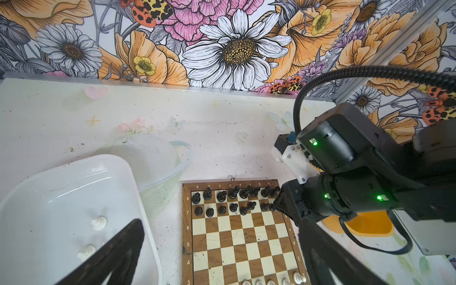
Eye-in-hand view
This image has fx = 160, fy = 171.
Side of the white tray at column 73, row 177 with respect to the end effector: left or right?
left
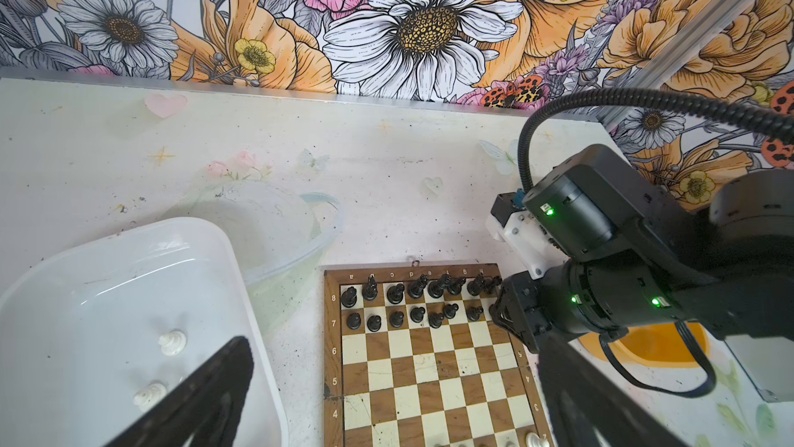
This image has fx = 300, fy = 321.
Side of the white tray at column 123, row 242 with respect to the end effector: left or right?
left
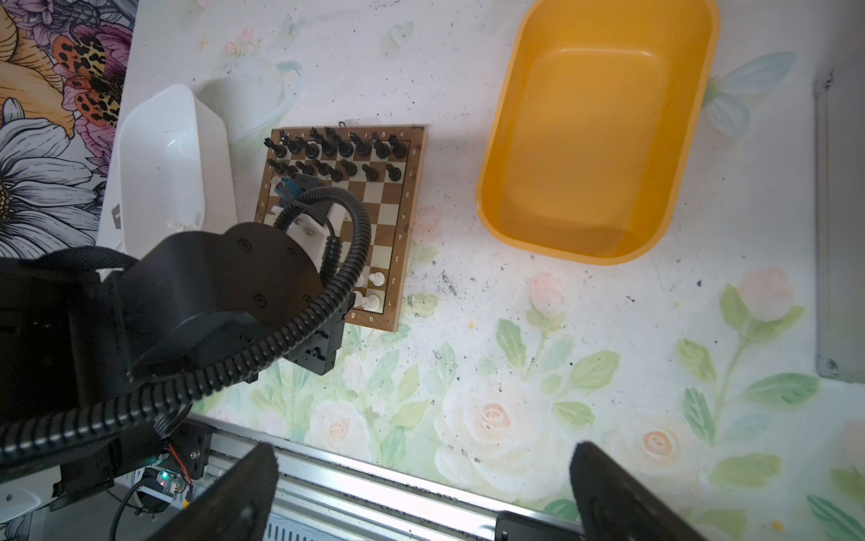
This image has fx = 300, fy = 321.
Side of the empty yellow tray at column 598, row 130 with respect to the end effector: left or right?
right
